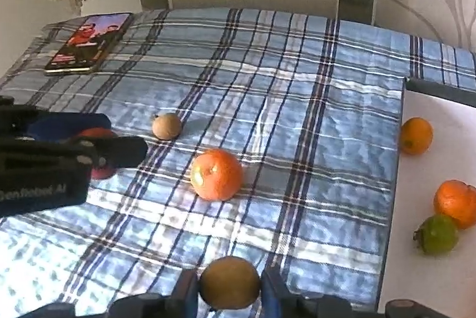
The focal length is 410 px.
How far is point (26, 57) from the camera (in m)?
0.555
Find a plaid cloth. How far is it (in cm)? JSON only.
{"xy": [298, 95], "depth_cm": 41.2}
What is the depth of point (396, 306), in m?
0.087
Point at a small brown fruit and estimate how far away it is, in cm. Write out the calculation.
Location: (230, 281)
Endpoints: (229, 256), (229, 309)
Size in pixels = 309 − 256 = 53 px
Physical size ≈ 1.8 cm
Depth = focal length × physical size / size in pixels = 410 × 1.8 / 53 = 13.9 cm
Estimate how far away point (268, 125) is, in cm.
37.7
